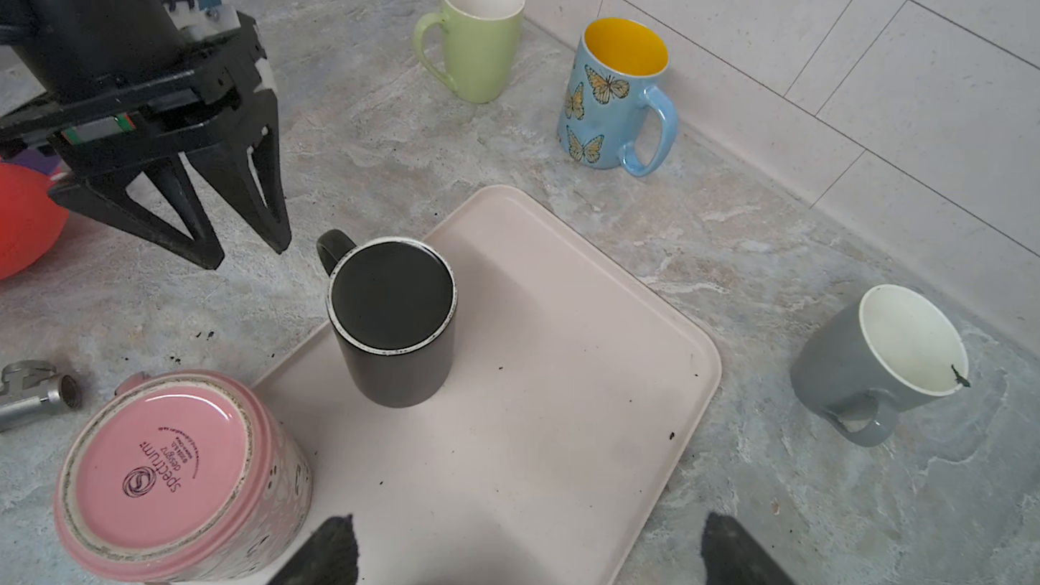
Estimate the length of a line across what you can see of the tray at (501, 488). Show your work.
True size ≈ 28.4 cm
Edge pixels: (269, 372), (622, 563)
Size in the image = √((622 − 269)² + (563 − 372)²) = 401 px
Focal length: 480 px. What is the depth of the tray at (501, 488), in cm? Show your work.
Distance from the camera = focal length × true size ÷ size in the image = 480 × 28.4 ÷ 401 = 34.0 cm
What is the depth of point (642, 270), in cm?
46.8
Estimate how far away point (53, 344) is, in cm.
34.8
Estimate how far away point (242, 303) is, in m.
0.39
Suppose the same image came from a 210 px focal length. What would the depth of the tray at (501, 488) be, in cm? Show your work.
Distance from the camera = focal length × true size ÷ size in the image = 210 × 28.4 ÷ 401 = 14.9 cm
